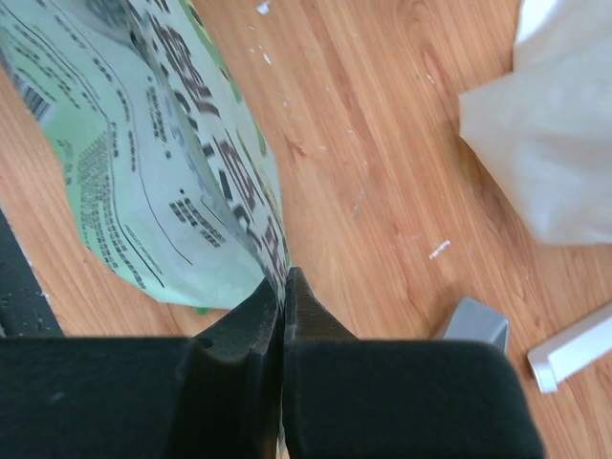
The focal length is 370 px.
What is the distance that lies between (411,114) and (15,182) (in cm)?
30.9

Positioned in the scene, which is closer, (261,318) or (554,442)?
(261,318)

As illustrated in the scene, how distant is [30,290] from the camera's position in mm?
252

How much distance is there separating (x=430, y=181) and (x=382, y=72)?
10.5cm

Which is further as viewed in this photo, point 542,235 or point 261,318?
point 542,235

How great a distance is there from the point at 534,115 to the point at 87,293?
1.049ft

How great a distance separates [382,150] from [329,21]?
118 mm

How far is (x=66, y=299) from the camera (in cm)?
24.8

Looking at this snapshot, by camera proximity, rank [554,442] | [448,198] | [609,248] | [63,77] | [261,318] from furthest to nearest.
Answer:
[609,248] > [554,442] > [448,198] > [63,77] > [261,318]

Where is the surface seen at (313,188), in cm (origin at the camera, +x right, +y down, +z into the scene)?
(0.8, -3.1, 30.3)

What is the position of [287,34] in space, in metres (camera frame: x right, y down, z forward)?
(-0.013, -0.157, 0.301)

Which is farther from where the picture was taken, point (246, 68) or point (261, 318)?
point (246, 68)

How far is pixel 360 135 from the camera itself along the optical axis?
0.32 m

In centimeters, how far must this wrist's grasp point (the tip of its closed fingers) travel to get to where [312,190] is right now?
16.2

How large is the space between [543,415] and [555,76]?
322 mm

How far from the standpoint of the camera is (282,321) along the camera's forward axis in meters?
0.09

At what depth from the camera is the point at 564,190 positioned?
0.848 ft

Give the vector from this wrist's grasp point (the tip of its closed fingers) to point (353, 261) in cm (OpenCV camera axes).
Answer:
(4.8, 0.9, 16.1)

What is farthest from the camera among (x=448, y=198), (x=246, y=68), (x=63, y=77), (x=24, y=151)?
(x=448, y=198)

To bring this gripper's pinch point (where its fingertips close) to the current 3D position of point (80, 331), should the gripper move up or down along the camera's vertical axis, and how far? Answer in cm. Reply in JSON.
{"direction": "down", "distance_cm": 5.1}

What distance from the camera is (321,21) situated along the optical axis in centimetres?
31.0

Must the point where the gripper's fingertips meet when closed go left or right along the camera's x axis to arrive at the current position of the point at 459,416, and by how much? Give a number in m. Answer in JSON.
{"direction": "right", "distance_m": 0.019}

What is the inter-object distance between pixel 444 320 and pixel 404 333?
43 mm

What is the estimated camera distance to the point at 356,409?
0.097 ft

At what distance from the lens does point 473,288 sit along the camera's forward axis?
34.5 centimetres

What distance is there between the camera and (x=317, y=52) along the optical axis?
309 millimetres

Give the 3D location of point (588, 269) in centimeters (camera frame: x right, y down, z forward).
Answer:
(30.2, 4.5, 38.9)
